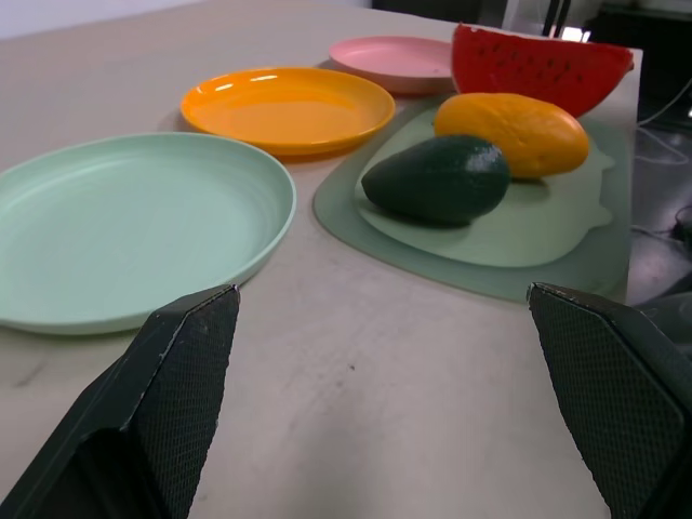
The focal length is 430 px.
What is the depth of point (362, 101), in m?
0.413
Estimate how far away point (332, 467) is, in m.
0.156
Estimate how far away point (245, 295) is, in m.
0.222
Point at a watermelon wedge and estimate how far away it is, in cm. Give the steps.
Pixel: (570, 75)
Endpoints: (452, 61), (617, 84)
Apparent span = sqrt((617 - 452)**2 + (84 - 61)**2) = 167 px
Actual span ~ 13.9 cm
Depth = focal length * actual span / apparent span = 430 * 13.9 / 167 = 35.8 cm
